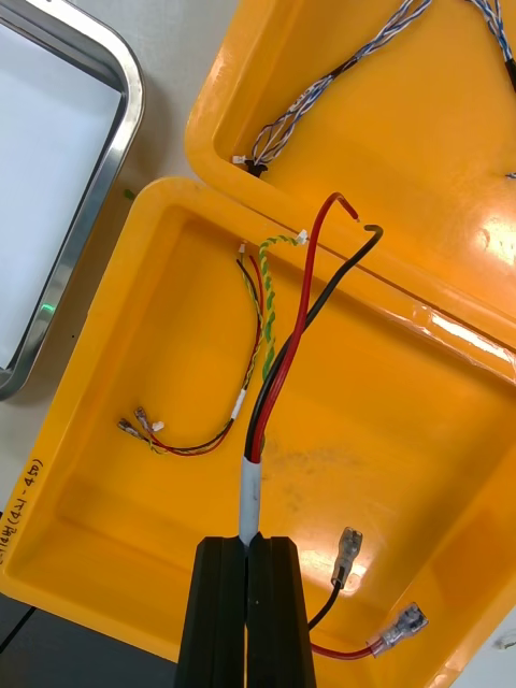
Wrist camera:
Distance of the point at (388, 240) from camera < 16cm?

no

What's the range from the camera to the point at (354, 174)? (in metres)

0.282m

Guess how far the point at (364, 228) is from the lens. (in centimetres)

29.0cm

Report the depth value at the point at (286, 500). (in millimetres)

345mm

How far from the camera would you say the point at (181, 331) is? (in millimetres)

310mm

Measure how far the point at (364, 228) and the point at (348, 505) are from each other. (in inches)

8.6in

